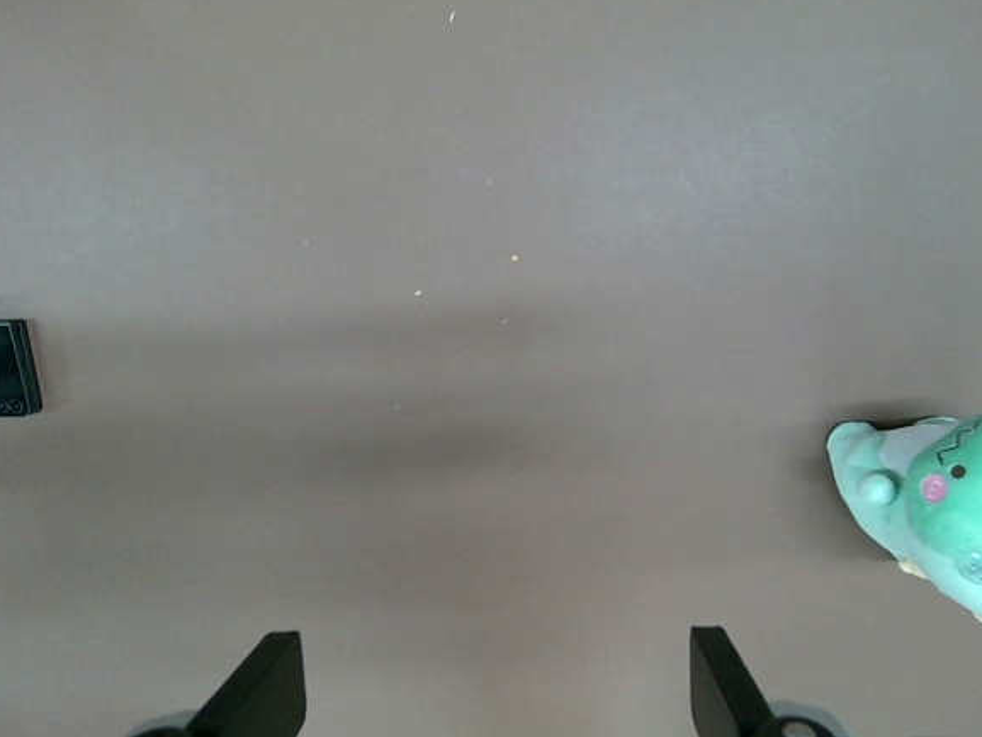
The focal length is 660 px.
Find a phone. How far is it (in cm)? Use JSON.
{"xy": [16, 367], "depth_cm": 55.6}
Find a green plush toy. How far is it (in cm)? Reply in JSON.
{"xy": [970, 510], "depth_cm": 37.6}
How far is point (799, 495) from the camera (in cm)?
54.7
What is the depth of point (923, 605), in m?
0.565
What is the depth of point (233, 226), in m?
0.525
